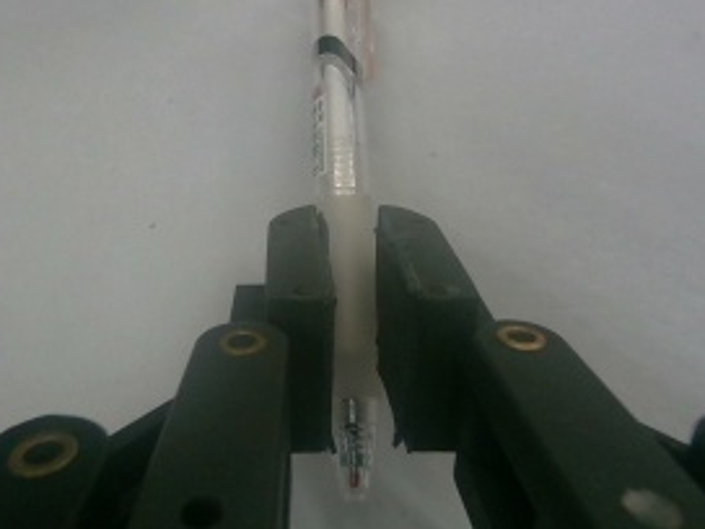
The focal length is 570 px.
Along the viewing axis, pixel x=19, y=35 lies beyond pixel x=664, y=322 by 3 cm.
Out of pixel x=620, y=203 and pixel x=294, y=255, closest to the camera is pixel x=294, y=255.
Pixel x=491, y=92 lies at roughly 15 cm from the camera.
